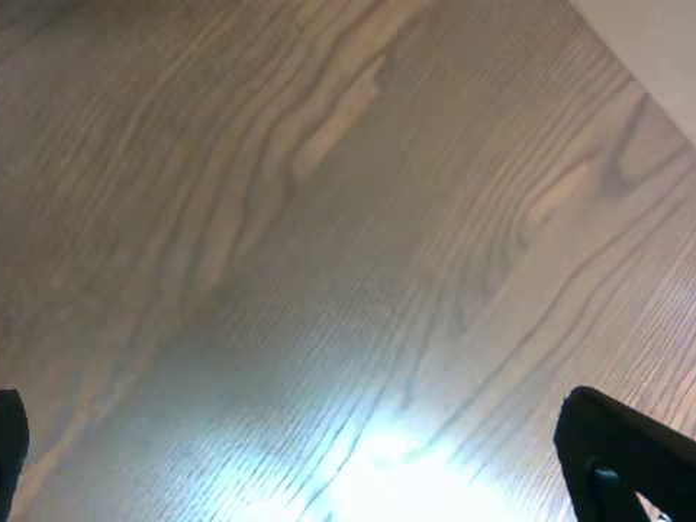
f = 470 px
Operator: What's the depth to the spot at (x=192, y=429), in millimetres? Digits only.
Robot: 331
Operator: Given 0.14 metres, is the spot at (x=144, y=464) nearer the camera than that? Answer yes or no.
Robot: No
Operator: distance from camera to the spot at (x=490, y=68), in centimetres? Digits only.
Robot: 39.7
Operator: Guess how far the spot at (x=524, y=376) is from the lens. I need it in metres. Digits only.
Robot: 0.415
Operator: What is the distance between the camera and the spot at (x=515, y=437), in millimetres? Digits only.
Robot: 414
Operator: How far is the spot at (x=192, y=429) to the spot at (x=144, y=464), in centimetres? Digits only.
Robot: 4.0
